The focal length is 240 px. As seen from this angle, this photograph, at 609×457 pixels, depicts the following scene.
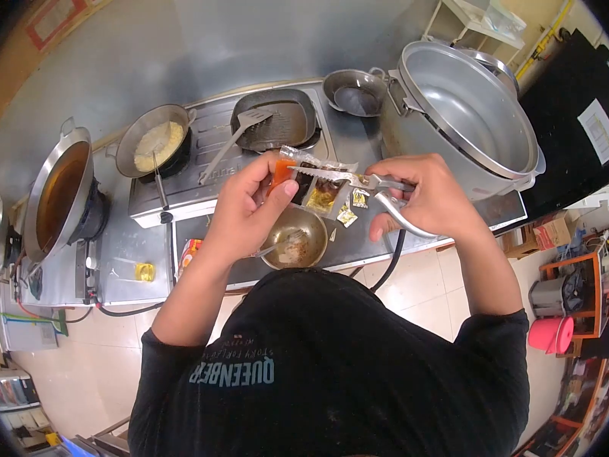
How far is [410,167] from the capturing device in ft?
0.720

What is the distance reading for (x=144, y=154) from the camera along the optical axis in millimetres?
600

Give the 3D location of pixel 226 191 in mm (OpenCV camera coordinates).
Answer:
(-79, -38, 228)

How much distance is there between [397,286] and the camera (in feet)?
5.183

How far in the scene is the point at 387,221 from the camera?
0.769 ft

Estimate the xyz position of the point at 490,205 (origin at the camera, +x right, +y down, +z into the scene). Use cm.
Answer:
(76.2, -9.7, 73.5)

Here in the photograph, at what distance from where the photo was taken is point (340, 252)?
2.294ft

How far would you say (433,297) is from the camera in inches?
59.10

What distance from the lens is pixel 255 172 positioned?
0.744ft

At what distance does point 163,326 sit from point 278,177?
270mm

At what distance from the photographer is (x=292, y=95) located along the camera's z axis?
0.655 metres

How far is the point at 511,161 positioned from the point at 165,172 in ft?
3.603

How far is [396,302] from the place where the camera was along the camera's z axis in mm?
1628

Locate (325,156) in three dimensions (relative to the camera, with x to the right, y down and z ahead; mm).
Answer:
(62, -213, 670)

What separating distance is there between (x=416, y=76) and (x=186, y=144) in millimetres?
741
